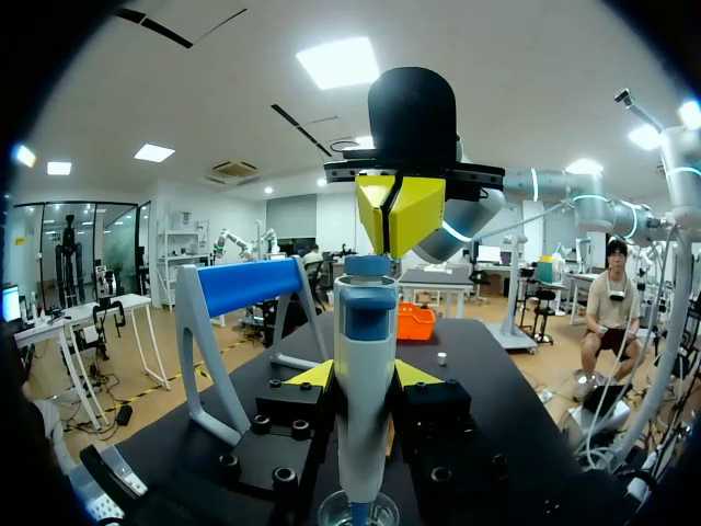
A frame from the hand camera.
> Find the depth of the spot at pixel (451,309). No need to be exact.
3.85 m
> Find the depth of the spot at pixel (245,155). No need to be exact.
3.04 m
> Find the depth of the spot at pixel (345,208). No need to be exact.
5.67 m
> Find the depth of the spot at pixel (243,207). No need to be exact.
5.42 m
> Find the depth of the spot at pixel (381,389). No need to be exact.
0.09 m
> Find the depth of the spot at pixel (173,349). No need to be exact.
1.87 m
